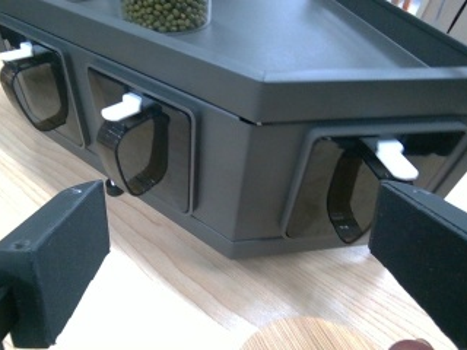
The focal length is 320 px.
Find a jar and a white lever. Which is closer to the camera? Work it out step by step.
Jar: at (168, 16), depth ~ 20.8 cm
White lever: at (126, 108), depth ~ 16.3 cm
Comparison: 16.3 < 20.8
Closer to the camera: white lever
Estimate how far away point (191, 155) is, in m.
0.172
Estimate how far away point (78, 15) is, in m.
0.177
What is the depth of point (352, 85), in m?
0.136
